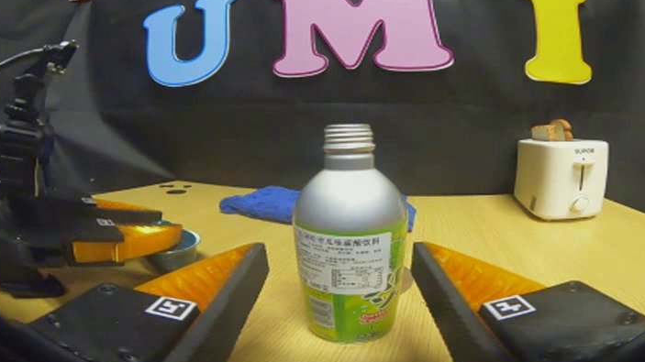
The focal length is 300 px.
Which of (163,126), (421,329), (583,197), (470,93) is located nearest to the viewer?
(421,329)

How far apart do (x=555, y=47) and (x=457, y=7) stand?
0.755 feet

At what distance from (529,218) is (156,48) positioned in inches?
35.96

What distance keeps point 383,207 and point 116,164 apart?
29.47 inches

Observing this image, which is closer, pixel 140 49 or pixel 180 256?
pixel 180 256

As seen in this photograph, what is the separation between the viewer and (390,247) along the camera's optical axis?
153mm

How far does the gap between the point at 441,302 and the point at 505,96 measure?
0.52 m

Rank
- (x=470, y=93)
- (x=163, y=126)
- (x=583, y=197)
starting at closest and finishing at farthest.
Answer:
(x=583, y=197) < (x=470, y=93) < (x=163, y=126)

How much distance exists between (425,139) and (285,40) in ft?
1.20

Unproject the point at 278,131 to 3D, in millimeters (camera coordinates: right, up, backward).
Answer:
(-95, 118, -612)

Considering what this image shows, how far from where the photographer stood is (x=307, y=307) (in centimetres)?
18.4

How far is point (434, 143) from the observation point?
1.757ft

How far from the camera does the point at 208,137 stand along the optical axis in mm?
663

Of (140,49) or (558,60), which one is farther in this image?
(140,49)

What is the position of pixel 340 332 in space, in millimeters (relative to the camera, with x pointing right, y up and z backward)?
(10, -119, -176)

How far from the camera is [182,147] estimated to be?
27.04 inches

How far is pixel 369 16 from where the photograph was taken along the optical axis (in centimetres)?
47.5

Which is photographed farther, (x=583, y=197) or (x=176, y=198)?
(x=176, y=198)

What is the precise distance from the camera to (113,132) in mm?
610

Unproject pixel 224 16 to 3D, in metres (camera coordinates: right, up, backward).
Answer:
(-0.238, 0.422, -0.550)

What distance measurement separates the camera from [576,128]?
16.99 inches

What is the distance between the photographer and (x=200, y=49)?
591 mm
